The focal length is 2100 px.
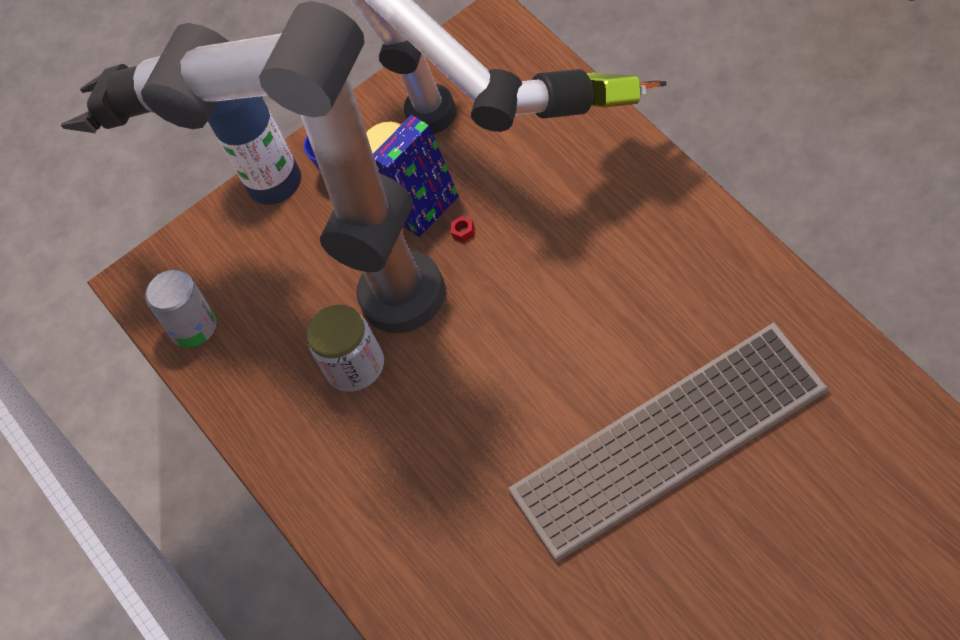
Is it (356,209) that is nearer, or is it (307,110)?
(307,110)

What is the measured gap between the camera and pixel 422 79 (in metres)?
3.152

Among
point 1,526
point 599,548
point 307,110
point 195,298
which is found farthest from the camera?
point 1,526

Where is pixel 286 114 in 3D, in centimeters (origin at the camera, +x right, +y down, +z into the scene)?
(-40.2, -42.7, 436.8)

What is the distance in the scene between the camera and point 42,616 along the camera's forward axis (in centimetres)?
386.5

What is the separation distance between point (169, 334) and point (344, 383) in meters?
0.297

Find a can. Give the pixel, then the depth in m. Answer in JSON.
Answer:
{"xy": [180, 308], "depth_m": 3.043}

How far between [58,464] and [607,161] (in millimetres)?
964

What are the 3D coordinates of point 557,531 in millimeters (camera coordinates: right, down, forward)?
(103, 282, 2806)

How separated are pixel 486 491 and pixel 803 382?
1.495 ft

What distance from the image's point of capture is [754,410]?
2.835 metres

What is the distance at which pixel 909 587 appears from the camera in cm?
266.5

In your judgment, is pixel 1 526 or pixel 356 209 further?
pixel 1 526

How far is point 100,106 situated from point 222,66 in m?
0.262

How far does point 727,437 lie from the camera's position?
2.820 meters

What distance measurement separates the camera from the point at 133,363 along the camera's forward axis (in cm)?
412.1

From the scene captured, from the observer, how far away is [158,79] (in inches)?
109.67

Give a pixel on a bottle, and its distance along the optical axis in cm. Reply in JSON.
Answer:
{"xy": [256, 149], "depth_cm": 312.7}

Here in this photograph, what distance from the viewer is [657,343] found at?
2944mm
